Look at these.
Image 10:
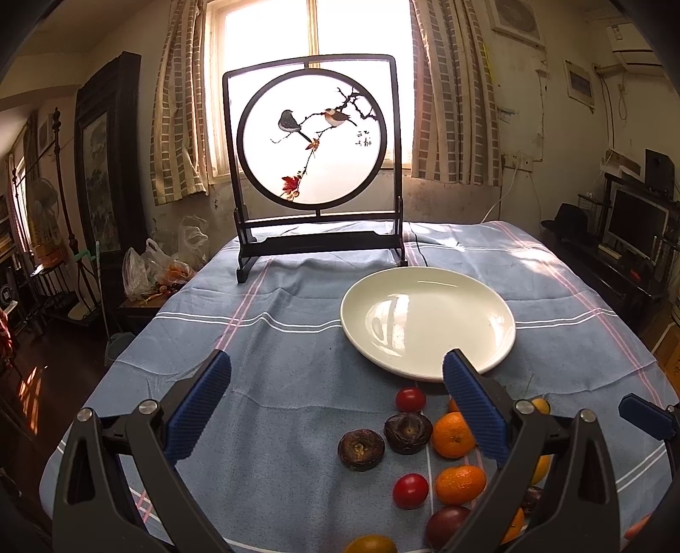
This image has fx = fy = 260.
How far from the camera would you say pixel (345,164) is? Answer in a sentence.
Pixel (345,164) is at a depth of 0.494 metres.
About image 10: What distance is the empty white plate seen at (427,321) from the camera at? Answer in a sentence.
The range from the camera to the empty white plate seen at (427,321) is 0.370 metres.
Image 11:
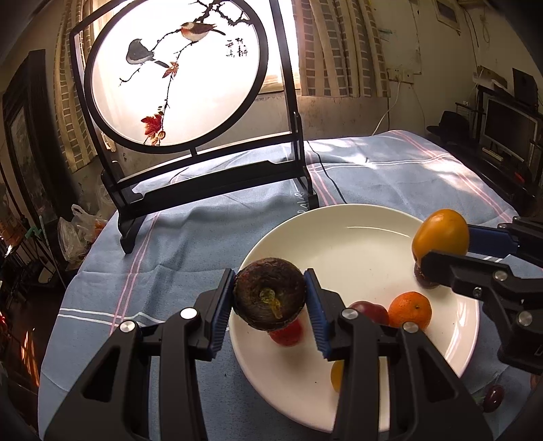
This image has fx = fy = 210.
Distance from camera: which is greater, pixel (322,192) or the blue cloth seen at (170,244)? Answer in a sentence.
Between the blue cloth seen at (170,244) and pixel (322,192), the one that lies farther from the camera is pixel (322,192).
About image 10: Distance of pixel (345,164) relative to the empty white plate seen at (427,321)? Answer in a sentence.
The real-world distance between the empty white plate seen at (427,321) and pixel (345,164) is approximately 0.342 metres.
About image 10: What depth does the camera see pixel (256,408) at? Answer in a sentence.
The range from the camera to pixel (256,408) is 0.255 metres.
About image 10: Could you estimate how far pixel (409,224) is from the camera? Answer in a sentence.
The distance between the camera and pixel (409,224) comes out to 0.752 metres.
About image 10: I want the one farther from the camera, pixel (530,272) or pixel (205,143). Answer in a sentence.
Looking at pixel (530,272) and pixel (205,143), the one further back is pixel (205,143).
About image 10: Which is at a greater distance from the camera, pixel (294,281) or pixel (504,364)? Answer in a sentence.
Between pixel (294,281) and pixel (504,364), the more distant from the lens is pixel (294,281).
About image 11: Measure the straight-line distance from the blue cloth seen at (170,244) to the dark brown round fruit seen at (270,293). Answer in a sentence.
The Euclidean distance from the blue cloth seen at (170,244) to the dark brown round fruit seen at (270,293) measures 0.249 metres.
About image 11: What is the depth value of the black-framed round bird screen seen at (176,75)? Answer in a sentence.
From where the picture was taken, the black-framed round bird screen seen at (176,75) is about 0.231 metres away.
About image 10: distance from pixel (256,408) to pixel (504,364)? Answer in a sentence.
A string stretched from pixel (256,408) to pixel (504,364) would measure 0.310 metres.
